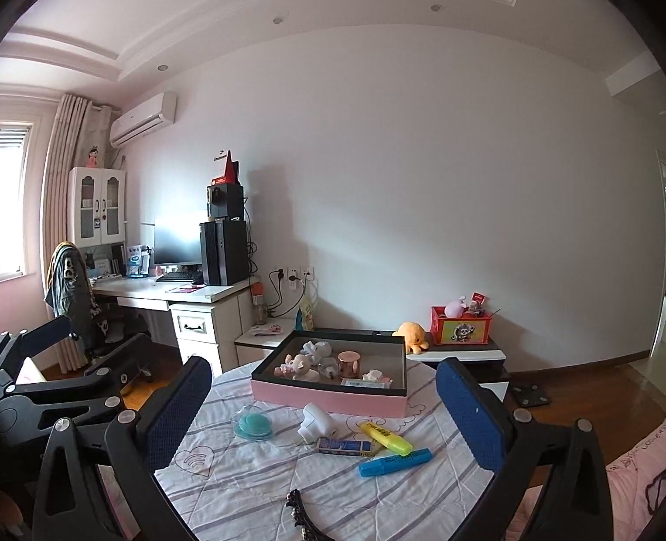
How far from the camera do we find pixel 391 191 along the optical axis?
4.932 ft

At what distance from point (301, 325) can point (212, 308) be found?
1.683ft

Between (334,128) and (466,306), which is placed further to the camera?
(334,128)

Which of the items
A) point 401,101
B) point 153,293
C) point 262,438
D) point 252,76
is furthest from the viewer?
point 252,76

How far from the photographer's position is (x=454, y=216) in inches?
57.14

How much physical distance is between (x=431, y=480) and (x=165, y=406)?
13.43 inches

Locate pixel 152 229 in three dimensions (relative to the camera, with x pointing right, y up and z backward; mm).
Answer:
(-1485, 360, -1855)

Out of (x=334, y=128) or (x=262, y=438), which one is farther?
(x=334, y=128)

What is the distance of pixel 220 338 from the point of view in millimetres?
1267

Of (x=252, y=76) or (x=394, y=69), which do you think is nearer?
(x=394, y=69)

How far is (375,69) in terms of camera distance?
1.41m

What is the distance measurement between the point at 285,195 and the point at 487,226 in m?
1.25

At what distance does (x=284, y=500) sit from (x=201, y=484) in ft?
0.37

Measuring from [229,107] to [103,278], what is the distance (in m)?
1.73

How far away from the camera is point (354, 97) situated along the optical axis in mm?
1465

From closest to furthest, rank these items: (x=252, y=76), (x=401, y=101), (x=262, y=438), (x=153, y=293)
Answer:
(x=262, y=438) → (x=153, y=293) → (x=401, y=101) → (x=252, y=76)

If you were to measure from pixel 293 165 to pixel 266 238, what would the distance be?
19.62 inches

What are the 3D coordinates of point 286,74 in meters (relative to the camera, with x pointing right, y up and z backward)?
(-0.310, 1.394, -1.511)

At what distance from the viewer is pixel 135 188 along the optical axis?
1.86m

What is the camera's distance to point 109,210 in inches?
68.65

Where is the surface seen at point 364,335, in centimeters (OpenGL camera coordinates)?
(7.7, -15.6, -62.9)

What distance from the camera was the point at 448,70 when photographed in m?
1.32

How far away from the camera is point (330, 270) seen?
161.8cm
